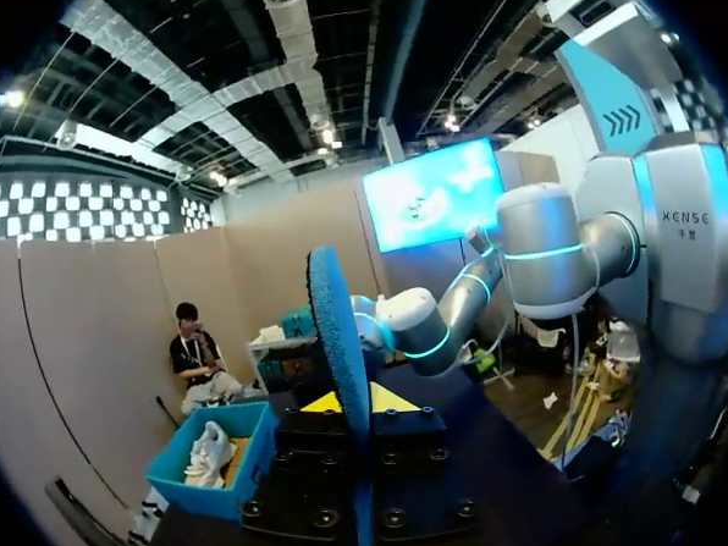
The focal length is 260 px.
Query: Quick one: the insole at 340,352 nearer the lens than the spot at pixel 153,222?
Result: Yes
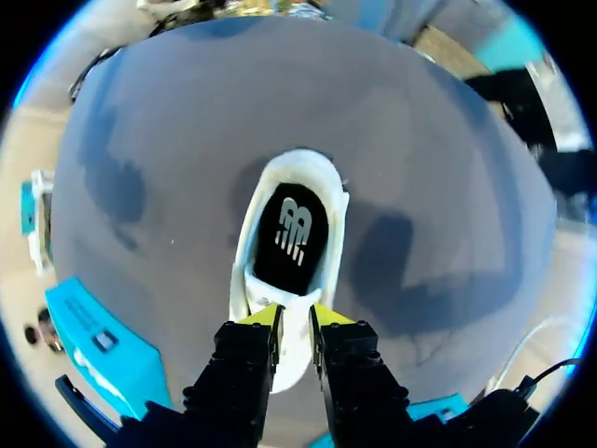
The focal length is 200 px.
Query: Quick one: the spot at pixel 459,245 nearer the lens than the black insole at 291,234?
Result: No
